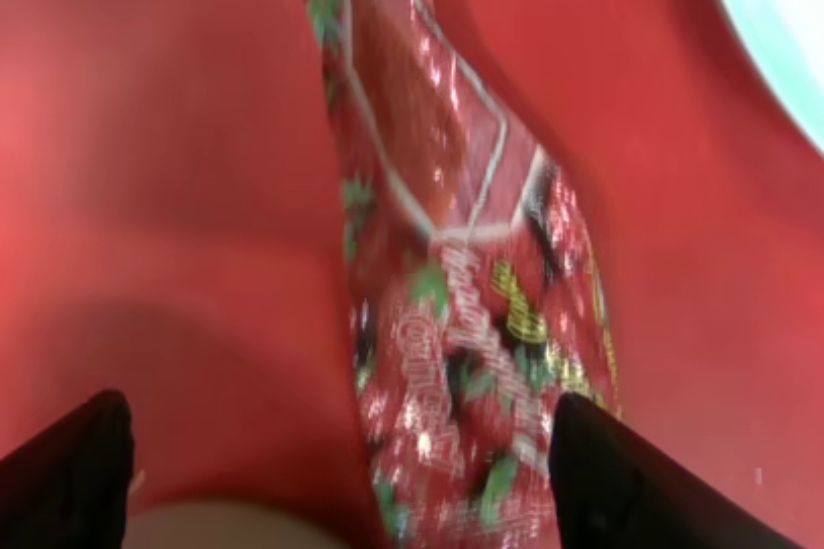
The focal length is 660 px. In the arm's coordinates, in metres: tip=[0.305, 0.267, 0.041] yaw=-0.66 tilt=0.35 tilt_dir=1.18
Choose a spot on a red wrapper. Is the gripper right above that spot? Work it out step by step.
Red wrapper: at (482, 337)
Where the gripper would land: (361, 325)
Gap right in the picture ≈ 0.025 m
Gap up in the picture ≈ 0.000 m
Picture right, in the arm's axes = (cos(yaw), sin(yaw)) = (cos(-0.66), sin(-0.66)) = (0.790, -0.613)
Picture up, in the arm's axes = (-sin(yaw), cos(yaw)) = (0.613, 0.790)
Move = gap right × picture right + gap up × picture up = 0.025 × (0.790, -0.613) + 0.000 × (0.613, 0.790) = (0.020, -0.015) m
Target = tip + move = (0.305, 0.267) + (0.020, -0.015) = (0.325, 0.252) m
Length of the move = √(0.020² + (-0.015)²) = 0.025 m
Lined up (within 0.02 m)? 0.025 ≥ 0.02, so no
